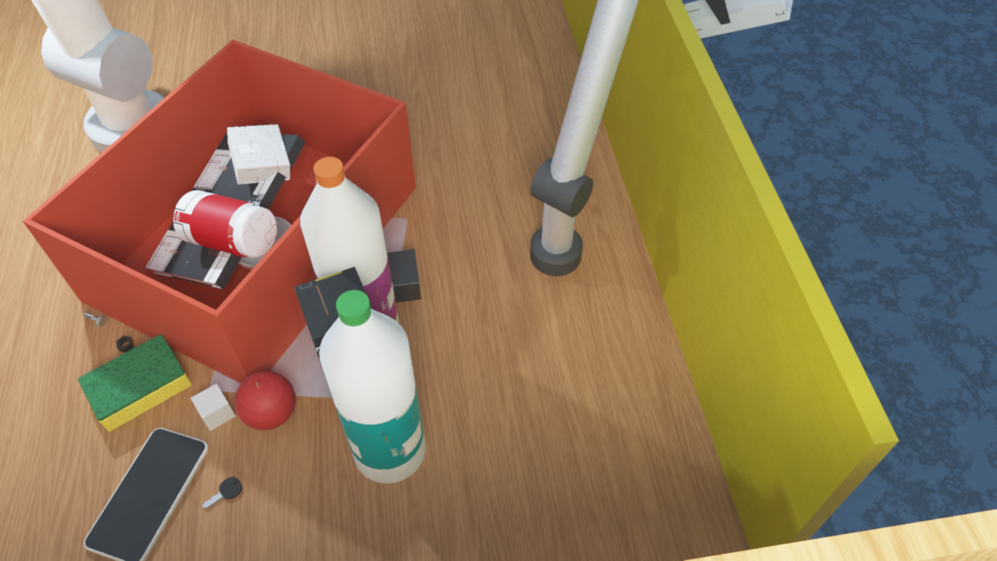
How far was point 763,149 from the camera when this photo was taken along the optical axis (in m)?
2.539

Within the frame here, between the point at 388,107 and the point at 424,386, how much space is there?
1.283 feet

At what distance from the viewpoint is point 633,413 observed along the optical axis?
101.4cm

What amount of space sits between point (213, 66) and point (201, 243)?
0.963 feet

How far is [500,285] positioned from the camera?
44.65 inches

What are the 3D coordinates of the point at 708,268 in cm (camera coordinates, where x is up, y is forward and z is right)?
(1.4, 93.2, 24.2)

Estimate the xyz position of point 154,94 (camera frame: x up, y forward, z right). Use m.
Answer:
(0.306, 1.323, -0.565)

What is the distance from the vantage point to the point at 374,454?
89.5 cm

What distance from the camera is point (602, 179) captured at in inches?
49.45

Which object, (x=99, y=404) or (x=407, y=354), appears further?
(x=99, y=404)

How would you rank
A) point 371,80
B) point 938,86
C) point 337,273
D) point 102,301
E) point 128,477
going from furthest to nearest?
point 938,86
point 371,80
point 102,301
point 128,477
point 337,273

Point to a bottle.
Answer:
(374,389)

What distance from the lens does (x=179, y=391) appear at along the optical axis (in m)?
1.030

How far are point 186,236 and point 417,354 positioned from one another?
0.335 meters

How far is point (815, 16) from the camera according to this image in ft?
9.677

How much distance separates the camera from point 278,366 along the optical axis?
1.054 m

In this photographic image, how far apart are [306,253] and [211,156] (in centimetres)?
33.3
